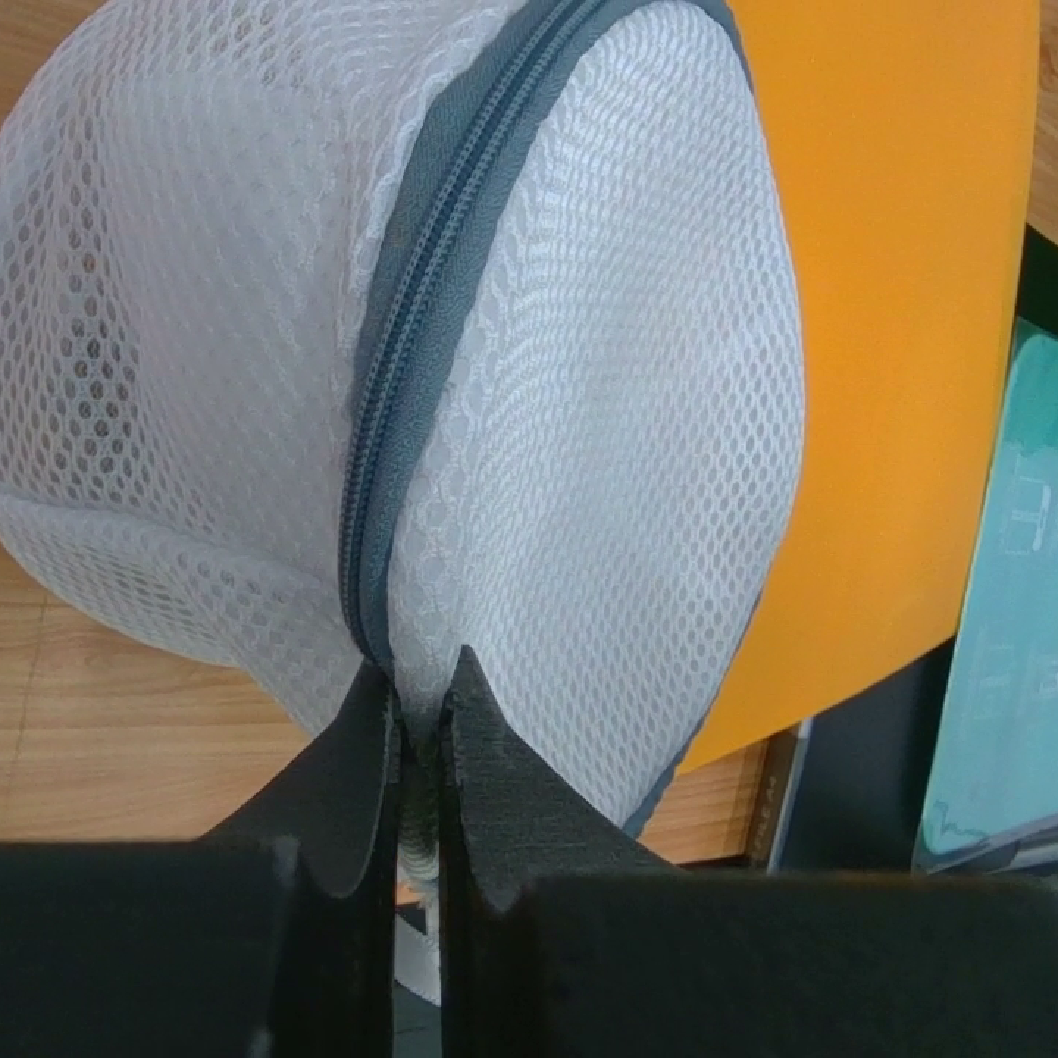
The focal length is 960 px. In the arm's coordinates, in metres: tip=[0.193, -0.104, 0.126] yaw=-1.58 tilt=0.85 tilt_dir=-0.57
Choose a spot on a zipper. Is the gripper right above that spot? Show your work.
Zipper: pixel (529, 63)
Where the gripper would land: (187, 536)
Gap right in the image ~ 0.002 m
Gap up in the image ~ 0.083 m
Image right, in the arm's axes = (cos(yaw), sin(yaw)) = (cos(-1.58), sin(-1.58)) = (-0.009, -1.000)
Image up, in the arm's axes = (-sin(yaw), cos(yaw)) = (1.000, -0.009)
Move = gap right * image right + gap up * image up = 0.002 * (-0.009, -1.000) + 0.083 * (1.000, -0.009) = (0.083, -0.003) m
Goal = tip + move = (0.193, -0.104) + (0.083, -0.003) = (0.276, -0.107) m
Distance to move = sqrt(0.083**2 + (-0.003)**2) = 0.083 m
Lined up (within 0.02 m)? 0.083 >= 0.02, so no
